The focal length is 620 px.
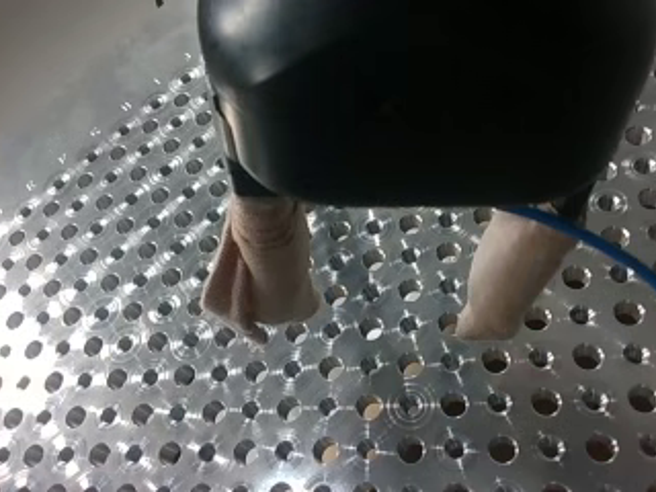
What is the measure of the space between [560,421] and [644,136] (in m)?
0.11

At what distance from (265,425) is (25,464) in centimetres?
9.4

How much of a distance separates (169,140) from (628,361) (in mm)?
219

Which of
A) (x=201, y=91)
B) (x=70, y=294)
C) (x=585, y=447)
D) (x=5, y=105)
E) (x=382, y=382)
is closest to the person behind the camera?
(x=585, y=447)

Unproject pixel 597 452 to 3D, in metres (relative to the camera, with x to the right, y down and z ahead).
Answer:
(0.079, 0.060, 0.177)

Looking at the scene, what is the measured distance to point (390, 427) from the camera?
19.9 cm

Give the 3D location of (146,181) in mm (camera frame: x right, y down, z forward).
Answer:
(-83, -29, 291)

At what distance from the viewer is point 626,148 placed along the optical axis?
0.739 ft

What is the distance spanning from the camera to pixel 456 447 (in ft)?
0.62

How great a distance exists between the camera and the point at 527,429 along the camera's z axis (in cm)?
18.6

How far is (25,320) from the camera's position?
26.9 cm

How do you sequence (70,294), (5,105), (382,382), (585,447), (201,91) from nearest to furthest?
(585,447) → (382,382) → (70,294) → (201,91) → (5,105)

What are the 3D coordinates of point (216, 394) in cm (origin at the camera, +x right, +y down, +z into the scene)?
(-4.0, 5.4, 22.5)

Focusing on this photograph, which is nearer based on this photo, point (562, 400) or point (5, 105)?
point (562, 400)

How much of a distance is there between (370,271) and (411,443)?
65 mm

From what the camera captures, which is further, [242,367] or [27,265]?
[27,265]

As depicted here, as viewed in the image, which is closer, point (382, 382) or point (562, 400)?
point (562, 400)

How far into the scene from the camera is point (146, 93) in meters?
0.32

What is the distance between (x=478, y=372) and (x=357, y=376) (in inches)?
1.61

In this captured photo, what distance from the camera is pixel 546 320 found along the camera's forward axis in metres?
0.20

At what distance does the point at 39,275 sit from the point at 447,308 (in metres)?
0.18

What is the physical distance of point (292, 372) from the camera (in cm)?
22.0

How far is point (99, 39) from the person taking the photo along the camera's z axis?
376 millimetres
